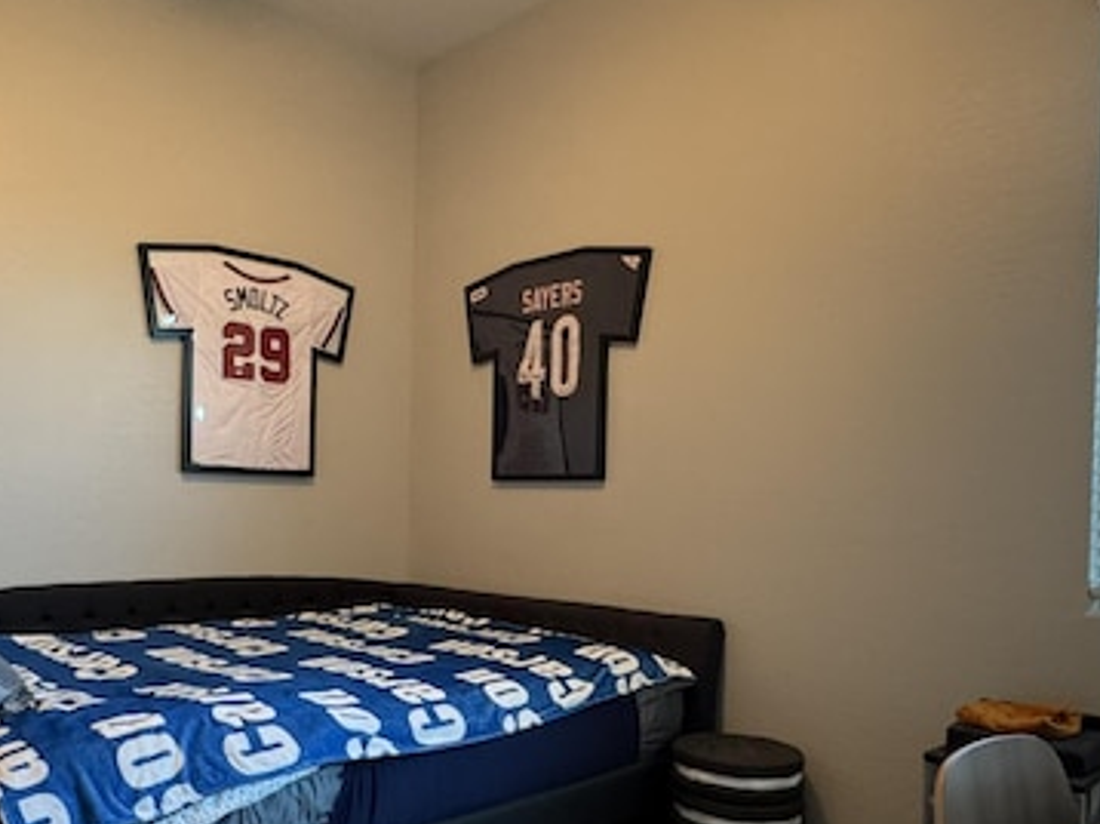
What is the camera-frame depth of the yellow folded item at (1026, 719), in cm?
205.7
